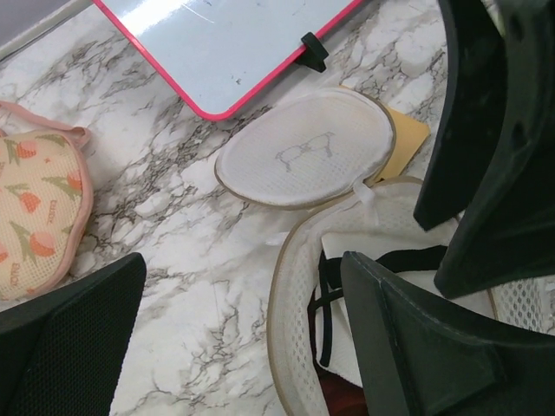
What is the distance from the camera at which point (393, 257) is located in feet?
0.815

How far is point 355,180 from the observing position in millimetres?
278

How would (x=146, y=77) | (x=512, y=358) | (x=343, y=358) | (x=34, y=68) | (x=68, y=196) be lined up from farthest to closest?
(x=34, y=68)
(x=146, y=77)
(x=68, y=196)
(x=343, y=358)
(x=512, y=358)

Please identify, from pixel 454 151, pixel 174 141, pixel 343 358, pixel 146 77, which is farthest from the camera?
pixel 146 77

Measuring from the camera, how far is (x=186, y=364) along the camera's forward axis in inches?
12.62

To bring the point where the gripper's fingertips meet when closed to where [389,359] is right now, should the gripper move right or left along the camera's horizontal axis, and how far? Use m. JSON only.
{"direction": "right", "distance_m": 0.043}

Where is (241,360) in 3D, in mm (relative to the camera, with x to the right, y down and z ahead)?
(-31, 129, 316)

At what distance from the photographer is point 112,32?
49.2 cm

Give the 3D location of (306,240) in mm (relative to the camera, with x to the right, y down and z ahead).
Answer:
(19, 21, 249)

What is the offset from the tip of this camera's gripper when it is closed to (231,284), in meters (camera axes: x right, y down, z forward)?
(-0.029, 0.050, 0.193)

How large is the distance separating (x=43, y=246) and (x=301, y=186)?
0.803 feet

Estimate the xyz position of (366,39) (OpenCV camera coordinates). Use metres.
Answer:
(0.098, -0.188, 0.423)

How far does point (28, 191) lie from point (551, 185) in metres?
0.398

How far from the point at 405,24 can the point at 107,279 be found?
431 millimetres

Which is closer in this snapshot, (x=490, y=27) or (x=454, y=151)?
(x=490, y=27)

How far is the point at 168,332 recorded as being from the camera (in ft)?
1.092

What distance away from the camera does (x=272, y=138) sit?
0.342 m

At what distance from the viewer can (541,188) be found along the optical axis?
0.133m

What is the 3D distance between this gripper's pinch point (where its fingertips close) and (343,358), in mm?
107

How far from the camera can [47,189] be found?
0.349m

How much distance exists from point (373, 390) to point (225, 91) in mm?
316

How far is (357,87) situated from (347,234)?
211 millimetres

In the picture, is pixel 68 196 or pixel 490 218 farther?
pixel 68 196

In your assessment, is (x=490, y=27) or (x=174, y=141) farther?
(x=174, y=141)

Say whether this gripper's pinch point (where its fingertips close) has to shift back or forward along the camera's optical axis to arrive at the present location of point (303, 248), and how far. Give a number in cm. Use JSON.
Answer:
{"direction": "forward", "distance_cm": 9.7}

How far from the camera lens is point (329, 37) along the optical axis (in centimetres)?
43.2

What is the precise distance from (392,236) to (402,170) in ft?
0.399
